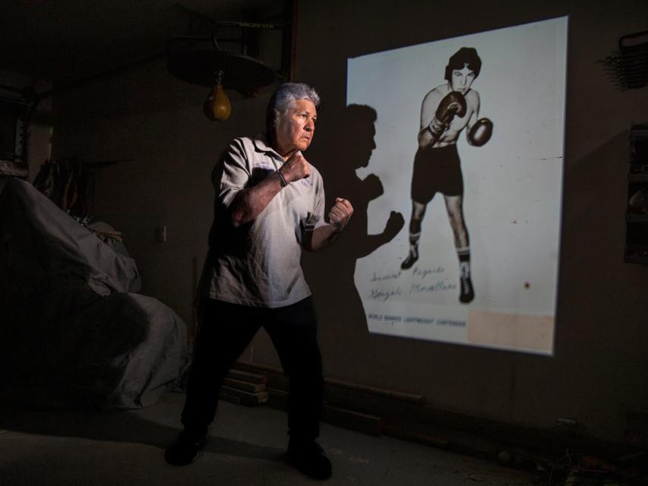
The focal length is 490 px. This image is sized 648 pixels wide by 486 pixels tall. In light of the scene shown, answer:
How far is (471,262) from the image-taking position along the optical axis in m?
2.53

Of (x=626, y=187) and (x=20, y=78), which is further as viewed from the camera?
(x=20, y=78)

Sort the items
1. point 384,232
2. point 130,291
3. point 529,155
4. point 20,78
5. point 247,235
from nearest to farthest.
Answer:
point 247,235, point 529,155, point 384,232, point 130,291, point 20,78

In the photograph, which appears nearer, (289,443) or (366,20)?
(289,443)

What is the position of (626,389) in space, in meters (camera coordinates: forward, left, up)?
(2.15, -1.30, -0.63)

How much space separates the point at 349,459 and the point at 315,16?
8.59 feet

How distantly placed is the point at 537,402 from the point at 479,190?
1.05 metres

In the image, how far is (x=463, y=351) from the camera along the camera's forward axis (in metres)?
2.53

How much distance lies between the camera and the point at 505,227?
244 cm

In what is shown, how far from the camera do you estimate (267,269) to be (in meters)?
2.01

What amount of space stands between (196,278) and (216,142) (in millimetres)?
1061

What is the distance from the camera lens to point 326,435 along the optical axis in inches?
102

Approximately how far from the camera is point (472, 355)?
2.50 meters

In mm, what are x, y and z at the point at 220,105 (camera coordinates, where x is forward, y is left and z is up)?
(3061, 644, 854)

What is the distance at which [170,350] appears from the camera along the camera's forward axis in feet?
10.1

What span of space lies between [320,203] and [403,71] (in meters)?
1.04

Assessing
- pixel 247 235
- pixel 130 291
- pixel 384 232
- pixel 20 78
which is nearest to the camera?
pixel 247 235

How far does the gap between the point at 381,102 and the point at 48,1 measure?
271 cm

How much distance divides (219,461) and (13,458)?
888 mm

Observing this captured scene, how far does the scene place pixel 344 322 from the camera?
296 centimetres

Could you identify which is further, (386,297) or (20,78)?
(20,78)

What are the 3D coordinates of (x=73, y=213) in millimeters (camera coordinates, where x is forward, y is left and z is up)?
(4823, 2474, 296)

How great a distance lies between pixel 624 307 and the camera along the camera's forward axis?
217cm
